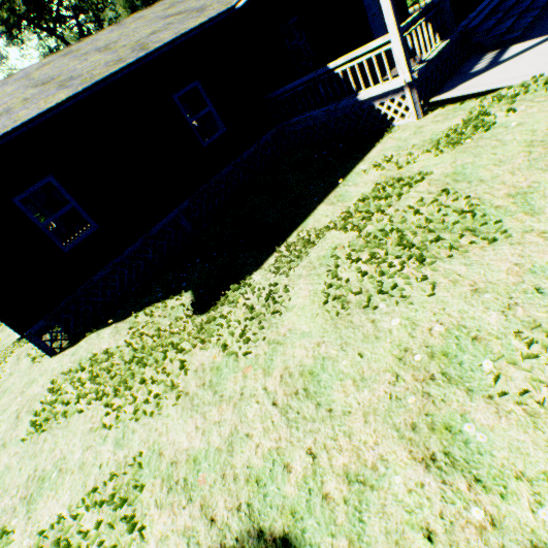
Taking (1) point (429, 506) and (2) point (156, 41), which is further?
(2) point (156, 41)

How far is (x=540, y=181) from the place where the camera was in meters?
4.35

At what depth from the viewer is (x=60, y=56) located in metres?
11.1

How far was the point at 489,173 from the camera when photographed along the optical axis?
4951 millimetres

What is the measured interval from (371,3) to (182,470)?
59.2ft

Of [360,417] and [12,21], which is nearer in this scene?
[360,417]

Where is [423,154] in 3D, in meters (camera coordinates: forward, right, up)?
(6.72, 2.98, 2.38)

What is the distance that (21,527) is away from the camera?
4.16 metres

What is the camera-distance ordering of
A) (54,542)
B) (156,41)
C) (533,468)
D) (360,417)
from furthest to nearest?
(156,41) > (54,542) > (360,417) > (533,468)

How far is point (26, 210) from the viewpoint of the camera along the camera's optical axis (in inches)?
300

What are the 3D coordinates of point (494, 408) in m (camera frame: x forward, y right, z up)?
(2.71, 1.79, -1.09)

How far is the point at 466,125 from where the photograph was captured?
6599mm

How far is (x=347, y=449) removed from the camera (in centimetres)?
300

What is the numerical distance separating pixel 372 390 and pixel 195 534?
2.15m

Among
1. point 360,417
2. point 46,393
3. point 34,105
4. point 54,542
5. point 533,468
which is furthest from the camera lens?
point 34,105

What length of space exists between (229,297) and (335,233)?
7.66 feet

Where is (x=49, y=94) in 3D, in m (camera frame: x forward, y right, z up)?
(7.51, -5.16, 4.11)

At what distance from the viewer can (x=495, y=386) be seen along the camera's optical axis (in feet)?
9.27

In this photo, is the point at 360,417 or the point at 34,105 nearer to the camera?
the point at 360,417

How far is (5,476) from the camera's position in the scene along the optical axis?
517cm

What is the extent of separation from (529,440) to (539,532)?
58 centimetres

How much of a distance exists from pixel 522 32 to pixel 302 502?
12.1 metres

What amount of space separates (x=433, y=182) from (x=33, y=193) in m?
17.5
